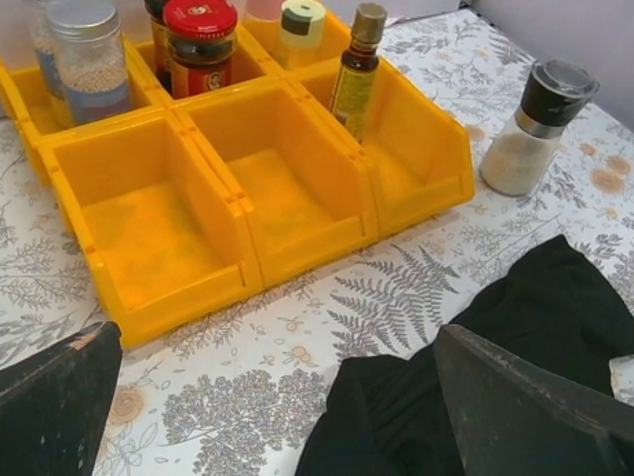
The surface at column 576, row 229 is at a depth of 58.3 centimeters.
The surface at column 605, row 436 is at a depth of 7.5 centimeters.
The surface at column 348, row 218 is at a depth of 50.9 centimeters.
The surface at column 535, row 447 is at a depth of 9.2 centimeters.
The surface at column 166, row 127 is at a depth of 48.0 centimeters.
